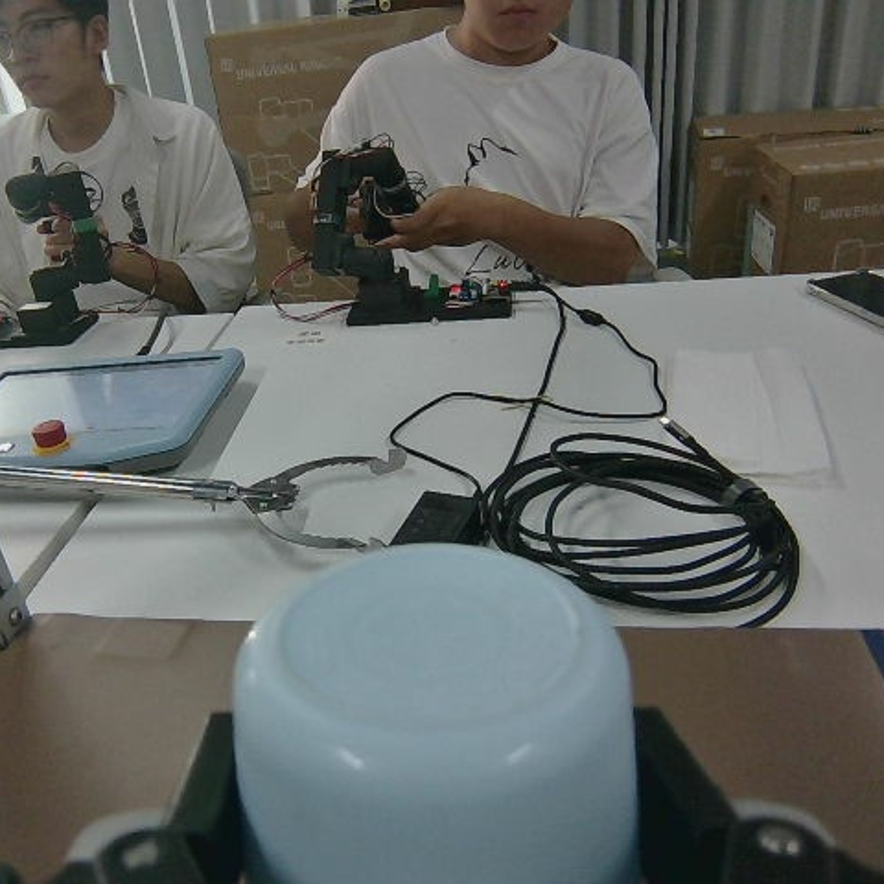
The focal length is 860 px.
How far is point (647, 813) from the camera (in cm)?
13.4
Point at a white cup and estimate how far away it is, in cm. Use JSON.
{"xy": [435, 732], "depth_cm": 10.6}
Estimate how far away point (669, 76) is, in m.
2.909
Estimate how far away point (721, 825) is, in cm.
11.4
